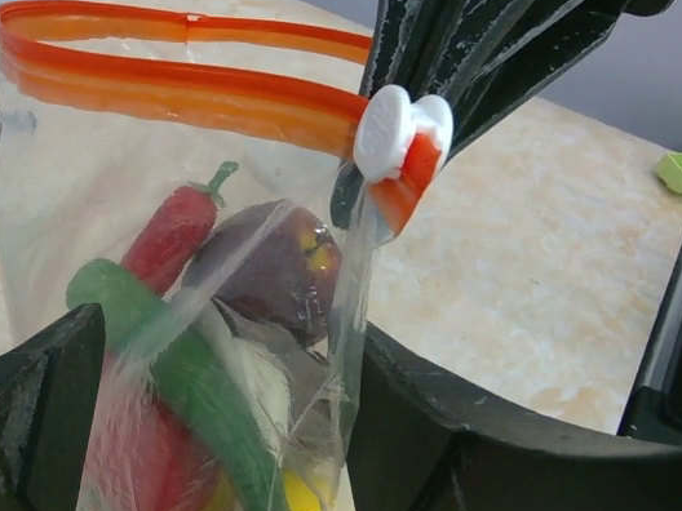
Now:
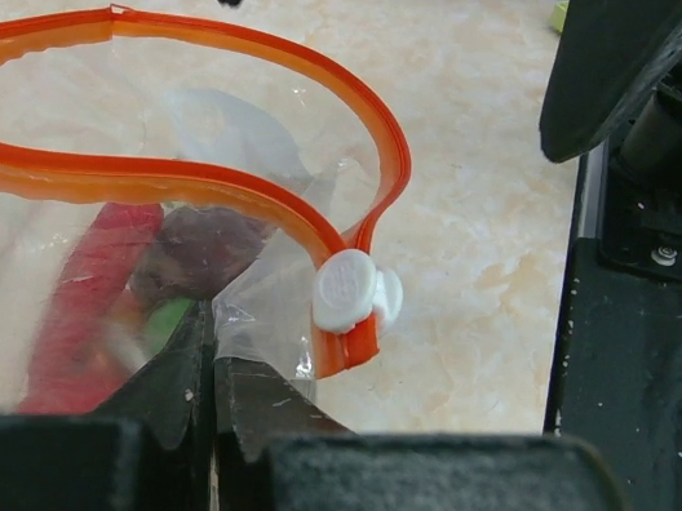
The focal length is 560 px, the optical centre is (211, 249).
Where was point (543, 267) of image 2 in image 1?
[601, 404]
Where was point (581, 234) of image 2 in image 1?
[647, 382]
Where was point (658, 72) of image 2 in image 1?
moved
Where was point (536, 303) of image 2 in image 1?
hidden
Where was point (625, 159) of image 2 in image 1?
out of view
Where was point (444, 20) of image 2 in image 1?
[550, 138]
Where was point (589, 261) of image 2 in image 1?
[650, 412]
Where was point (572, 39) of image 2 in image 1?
moved
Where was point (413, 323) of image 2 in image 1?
hidden
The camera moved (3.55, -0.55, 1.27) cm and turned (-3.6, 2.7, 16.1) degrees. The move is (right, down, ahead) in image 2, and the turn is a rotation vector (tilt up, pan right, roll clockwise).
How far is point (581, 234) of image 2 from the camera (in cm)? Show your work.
Same point in image 1: (647, 382)
Lens distortion: small
Corrected for the turn = (647, 382) rotated by (3.6, -2.7, -16.1) degrees = (618, 225)
Disparity in x = 618 - 581 = 37 px
Pixels from centre = 618 - 211 = 407 px
Depth = (focal length * move right - pixels from centre * move ahead) / disparity = (560 * 3.55 - 407 * 1.27) / 37 = (1988 - 516.89) / 37 = 1471.11 / 37 = 39.8 cm
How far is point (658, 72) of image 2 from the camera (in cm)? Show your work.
Same point in image 1: it moved, so can't triangulate
Depth: about 10.7 cm
